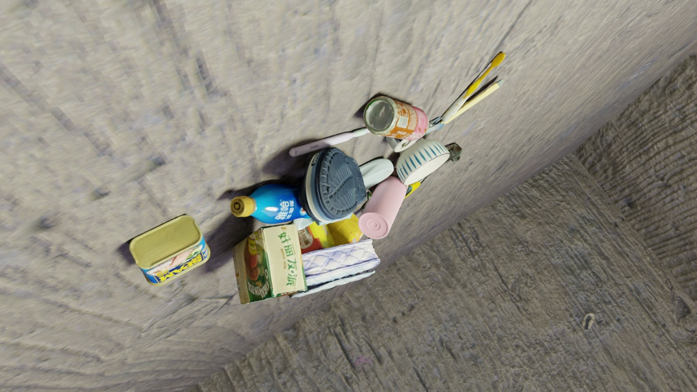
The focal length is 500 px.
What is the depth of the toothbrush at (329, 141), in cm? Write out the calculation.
Edge pixels: (289, 154), (368, 130)
Real size across the view ≈ 12.9 cm
Size in pixels = √((368 − 289)² + (154 − 130)²) = 83 px
Distance from the camera = focal length × real size ÷ size in pixels = 500 × 12.9 ÷ 83 = 77.7 cm
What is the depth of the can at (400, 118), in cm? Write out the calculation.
Edge pixels: (364, 108), (427, 129)
Real size across the view ≈ 10.5 cm
Size in pixels = √((427 − 364)² + (129 − 108)²) = 66 px
Distance from the camera = focal length × real size ÷ size in pixels = 500 × 10.5 ÷ 66 = 79.5 cm
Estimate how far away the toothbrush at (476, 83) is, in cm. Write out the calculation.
Edge pixels: (505, 53), (442, 123)
Real size across the view ≈ 17.7 cm
Size in pixels = √((505 − 442)² + (123 − 53)²) = 94 px
Distance from the camera = focal length × real size ÷ size in pixels = 500 × 17.7 ÷ 94 = 94.1 cm
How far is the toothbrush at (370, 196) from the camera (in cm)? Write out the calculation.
Edge pixels: (369, 191), (371, 260)
Real size across the view ≈ 16.5 cm
Size in pixels = √((371 − 369)² + (260 − 191)²) = 69 px
Distance from the camera = focal length × real size ÷ size in pixels = 500 × 16.5 ÷ 69 = 119.6 cm
